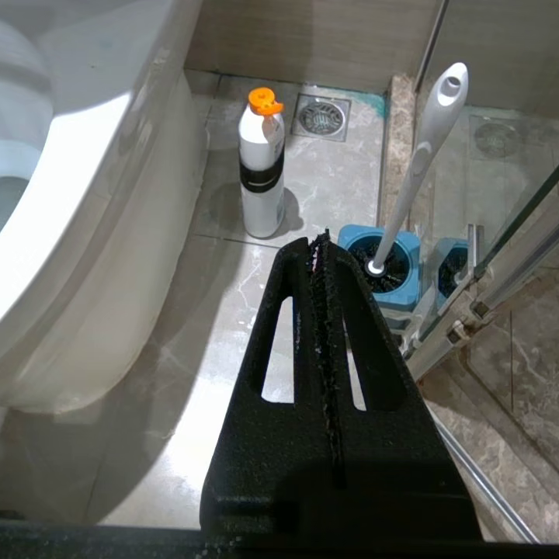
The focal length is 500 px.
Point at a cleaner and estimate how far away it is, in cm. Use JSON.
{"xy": [262, 125], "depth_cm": 58.3}
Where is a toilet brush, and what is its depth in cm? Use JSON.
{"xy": [383, 249], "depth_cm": 54.8}
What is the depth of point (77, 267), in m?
0.40
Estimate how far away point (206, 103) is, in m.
0.93
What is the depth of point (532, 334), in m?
0.71
